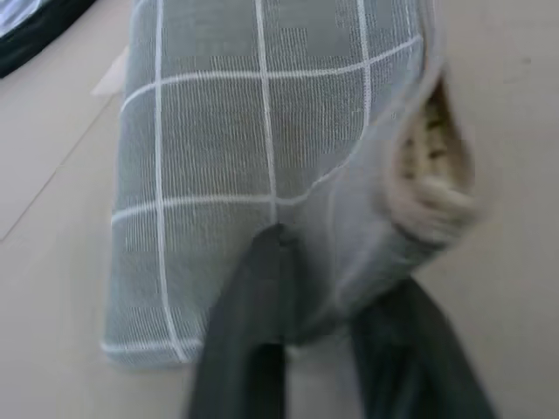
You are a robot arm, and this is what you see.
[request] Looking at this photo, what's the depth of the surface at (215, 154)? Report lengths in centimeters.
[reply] 10.1
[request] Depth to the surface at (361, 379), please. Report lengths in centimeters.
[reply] 6.5
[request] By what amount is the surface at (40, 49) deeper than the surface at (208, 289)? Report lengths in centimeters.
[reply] 17.2
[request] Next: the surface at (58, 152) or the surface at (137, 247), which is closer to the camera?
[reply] surface at (137, 247)
